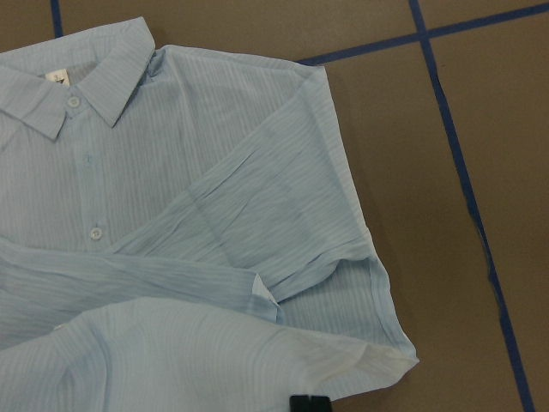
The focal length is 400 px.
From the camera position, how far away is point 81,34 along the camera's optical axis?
1.482 feet

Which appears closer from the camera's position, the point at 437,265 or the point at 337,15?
the point at 437,265

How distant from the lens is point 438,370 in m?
0.368

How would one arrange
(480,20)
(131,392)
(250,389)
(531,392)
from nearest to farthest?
(250,389)
(131,392)
(531,392)
(480,20)

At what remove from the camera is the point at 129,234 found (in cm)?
40.8

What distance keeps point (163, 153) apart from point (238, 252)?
0.133m

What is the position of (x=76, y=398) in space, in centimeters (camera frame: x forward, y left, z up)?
(27.6, 13.9, -13.5)

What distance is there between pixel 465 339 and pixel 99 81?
46.0 cm

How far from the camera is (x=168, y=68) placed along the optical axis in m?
0.434

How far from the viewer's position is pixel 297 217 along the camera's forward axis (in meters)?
0.401

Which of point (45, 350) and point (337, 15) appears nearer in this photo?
point (45, 350)

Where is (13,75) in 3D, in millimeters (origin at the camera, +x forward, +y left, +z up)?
(449, 298, 146)

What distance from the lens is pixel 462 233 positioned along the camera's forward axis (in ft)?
1.271

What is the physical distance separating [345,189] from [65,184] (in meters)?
0.294

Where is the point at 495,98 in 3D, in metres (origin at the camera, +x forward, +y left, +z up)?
(0.406, -0.226, 0.109)

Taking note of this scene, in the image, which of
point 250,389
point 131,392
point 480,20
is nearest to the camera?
point 250,389

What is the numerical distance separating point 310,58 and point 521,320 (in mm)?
333

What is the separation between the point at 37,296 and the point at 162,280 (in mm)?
132

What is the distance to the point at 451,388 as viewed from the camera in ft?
1.196

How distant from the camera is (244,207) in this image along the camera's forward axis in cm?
40.6

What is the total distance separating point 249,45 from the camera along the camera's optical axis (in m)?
0.437

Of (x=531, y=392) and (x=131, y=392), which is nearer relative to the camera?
(x=131, y=392)

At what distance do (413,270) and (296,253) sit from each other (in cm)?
11.4
